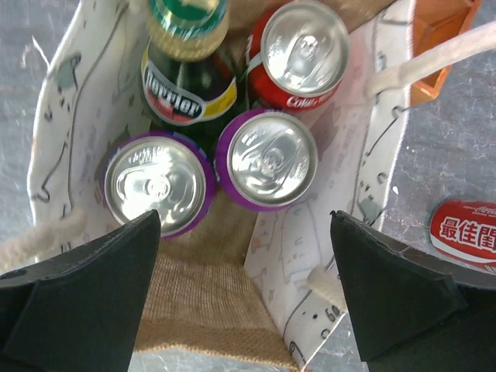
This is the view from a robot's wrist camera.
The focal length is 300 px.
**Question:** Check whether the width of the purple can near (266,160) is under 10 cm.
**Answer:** yes

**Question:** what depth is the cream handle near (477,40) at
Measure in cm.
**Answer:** 11.1 cm or so.

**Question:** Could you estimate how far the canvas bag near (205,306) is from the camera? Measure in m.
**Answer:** 0.179 m.

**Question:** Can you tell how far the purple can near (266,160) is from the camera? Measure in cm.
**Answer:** I'd estimate 17.5 cm.

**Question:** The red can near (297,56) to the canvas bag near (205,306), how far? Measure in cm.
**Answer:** That's roughly 15.4 cm.

